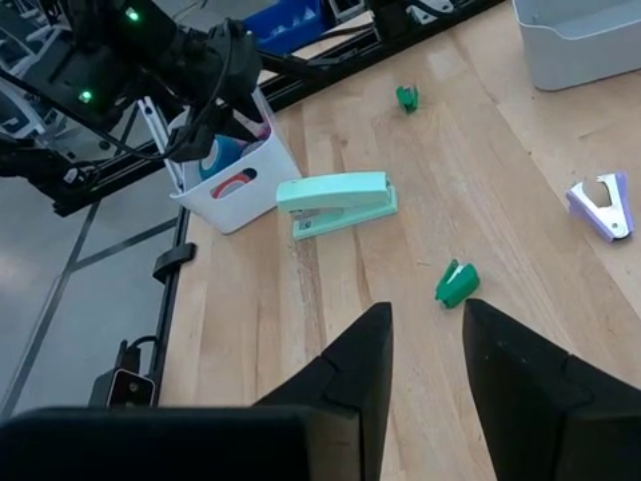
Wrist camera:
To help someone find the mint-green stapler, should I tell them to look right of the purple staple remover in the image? no
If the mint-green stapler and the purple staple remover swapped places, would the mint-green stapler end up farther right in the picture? yes
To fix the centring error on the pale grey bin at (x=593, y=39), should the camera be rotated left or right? right
